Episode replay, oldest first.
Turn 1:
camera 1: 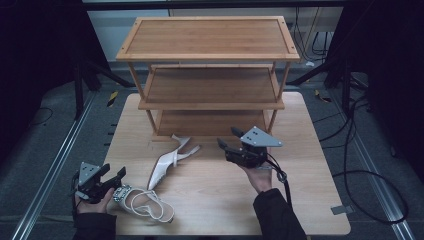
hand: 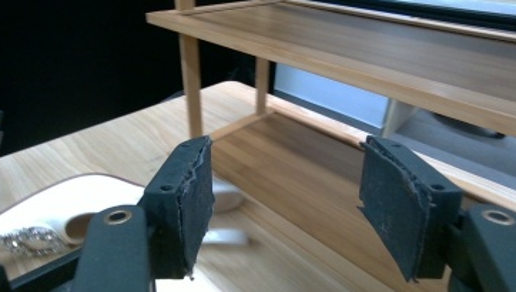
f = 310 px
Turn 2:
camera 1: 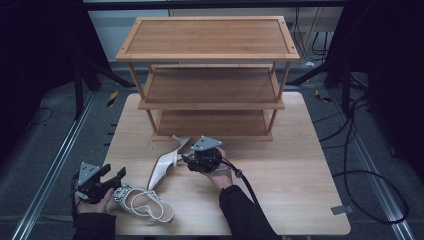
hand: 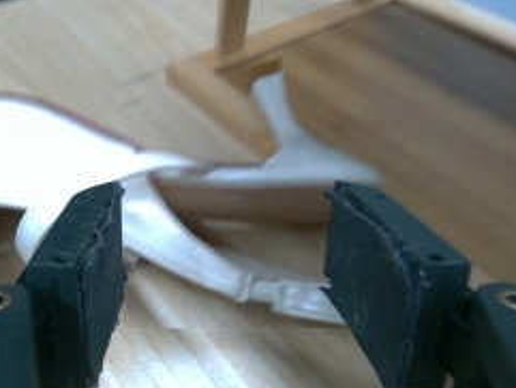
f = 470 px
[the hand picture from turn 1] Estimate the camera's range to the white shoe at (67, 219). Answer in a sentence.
In camera coordinates, the white shoe at (67, 219) has a depth of 25.8 centimeters.

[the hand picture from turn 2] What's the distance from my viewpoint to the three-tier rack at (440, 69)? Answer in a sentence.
The three-tier rack at (440, 69) lies at roughly 31.3 centimeters from the camera.

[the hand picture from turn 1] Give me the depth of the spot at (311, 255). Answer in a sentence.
The depth at the spot at (311, 255) is 28.9 centimeters.

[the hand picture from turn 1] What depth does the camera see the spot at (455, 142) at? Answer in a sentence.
The spot at (455, 142) is at a depth of 150.5 centimeters.

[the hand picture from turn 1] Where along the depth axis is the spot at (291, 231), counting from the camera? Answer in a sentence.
The spot at (291, 231) is at a depth of 31.1 centimeters.

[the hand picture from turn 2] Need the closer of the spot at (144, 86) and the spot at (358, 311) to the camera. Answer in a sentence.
Looking at the spot at (144, 86) and the spot at (358, 311), what sits nearer the lens is the spot at (358, 311).

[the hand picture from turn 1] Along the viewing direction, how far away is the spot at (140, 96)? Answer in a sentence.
The spot at (140, 96) lies at roughly 99.4 centimeters from the camera.

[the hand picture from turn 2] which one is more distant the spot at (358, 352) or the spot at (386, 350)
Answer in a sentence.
Between the spot at (358, 352) and the spot at (386, 350), the one lying at greater depth is the spot at (358, 352).

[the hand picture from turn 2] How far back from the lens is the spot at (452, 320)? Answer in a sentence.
Seen from the camera, the spot at (452, 320) lies at a depth of 7.6 centimeters.

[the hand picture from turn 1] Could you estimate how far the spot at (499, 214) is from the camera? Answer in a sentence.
The distance from the camera to the spot at (499, 214) is 6.4 centimeters.

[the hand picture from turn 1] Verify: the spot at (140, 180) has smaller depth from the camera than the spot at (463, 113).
No

